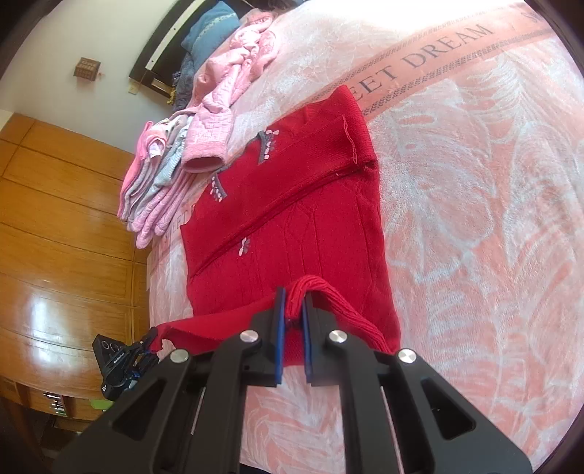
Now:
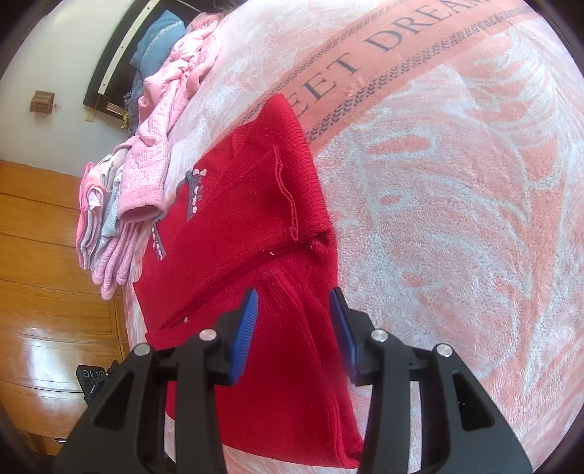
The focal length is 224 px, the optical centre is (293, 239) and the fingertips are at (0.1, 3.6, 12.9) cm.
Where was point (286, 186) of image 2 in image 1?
[350, 136]
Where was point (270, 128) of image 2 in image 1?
[339, 104]
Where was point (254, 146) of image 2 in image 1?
[326, 114]
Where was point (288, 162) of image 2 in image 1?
[351, 123]
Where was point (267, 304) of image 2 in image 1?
[328, 206]
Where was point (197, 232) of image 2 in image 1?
[273, 168]
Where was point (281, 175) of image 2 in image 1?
[347, 130]
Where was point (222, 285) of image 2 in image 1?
[291, 201]
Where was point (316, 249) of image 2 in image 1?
[367, 170]
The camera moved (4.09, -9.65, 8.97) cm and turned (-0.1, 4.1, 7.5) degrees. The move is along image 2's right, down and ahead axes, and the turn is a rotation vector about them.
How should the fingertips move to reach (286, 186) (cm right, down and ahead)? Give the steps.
Match in image 1: (350, 136)
Lens distortion: too large to triangulate
Depth ≈ 17.1 cm
Right of the camera = (x − centre x) × depth ÷ focal length = (286 − 293) × 17.1 ÷ 224 = -0.5 cm
Down from the camera = (y − centre y) × depth ÷ focal length = (186 − 239) × 17.1 ÷ 224 = -4.0 cm
Offset = (right, down, depth) − fingertips = (-0.5, -4.0, 17.1) − (0.1, 3.6, 12.9) = (-0.6, -7.6, 4.2) cm
If I closed now, would that point be between the fingertips? no
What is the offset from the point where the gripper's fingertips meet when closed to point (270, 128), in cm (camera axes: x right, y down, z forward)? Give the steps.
Match in image 1: (339, 104)
Lens distortion: too large to triangulate
Depth ≈ 18.8 cm
Right of the camera ≈ -2.1 cm
Down from the camera ≈ -10.3 cm
Offset = (right, down, depth) − fingertips = (-2.1, -10.3, 18.8) − (0.1, 3.6, 12.9) = (-2.2, -13.9, 5.9) cm
If I closed now, would that point be between the fingertips? no
